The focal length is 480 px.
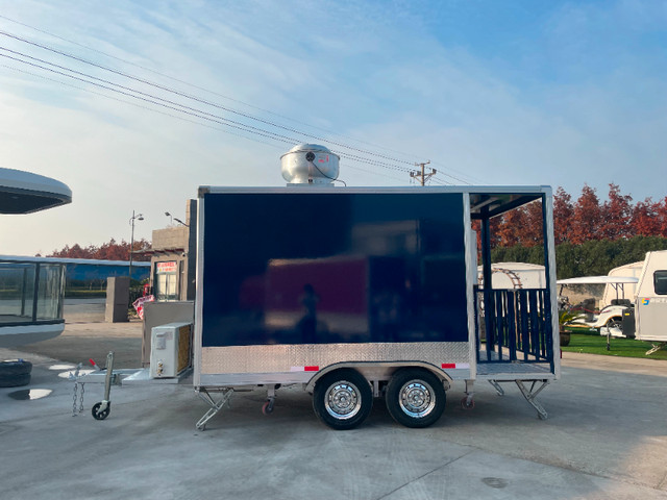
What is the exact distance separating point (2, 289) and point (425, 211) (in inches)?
337

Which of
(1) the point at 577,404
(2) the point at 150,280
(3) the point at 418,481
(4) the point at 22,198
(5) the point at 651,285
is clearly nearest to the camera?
(3) the point at 418,481

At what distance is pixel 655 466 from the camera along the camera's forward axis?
17.4 feet

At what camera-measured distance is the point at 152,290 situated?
3306 cm

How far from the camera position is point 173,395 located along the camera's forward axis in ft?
29.3

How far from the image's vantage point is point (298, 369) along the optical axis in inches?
252

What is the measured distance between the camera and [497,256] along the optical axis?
35.8 metres

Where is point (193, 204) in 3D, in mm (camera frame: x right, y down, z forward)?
(-2032, -657, 7000)

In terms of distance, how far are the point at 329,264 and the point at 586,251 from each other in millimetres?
29212

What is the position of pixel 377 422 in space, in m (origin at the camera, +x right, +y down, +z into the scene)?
(0.64, 2.50, 6.98)

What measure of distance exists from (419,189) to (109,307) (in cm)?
2456

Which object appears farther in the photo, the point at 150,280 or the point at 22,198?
the point at 150,280

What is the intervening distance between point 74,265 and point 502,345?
4073cm

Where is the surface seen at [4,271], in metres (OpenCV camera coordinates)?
(-6.62, 0.43, 9.73)

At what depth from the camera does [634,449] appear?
5871 millimetres

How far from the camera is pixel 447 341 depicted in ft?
21.5

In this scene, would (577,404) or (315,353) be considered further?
(577,404)

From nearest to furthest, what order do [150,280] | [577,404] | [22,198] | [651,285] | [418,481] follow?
[418,481], [577,404], [22,198], [651,285], [150,280]

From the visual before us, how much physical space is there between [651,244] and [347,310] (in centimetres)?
2851

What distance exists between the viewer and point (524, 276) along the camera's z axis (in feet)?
81.8

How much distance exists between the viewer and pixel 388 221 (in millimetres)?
6625

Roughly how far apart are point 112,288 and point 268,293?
2332 cm

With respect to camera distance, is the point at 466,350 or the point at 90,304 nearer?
the point at 466,350
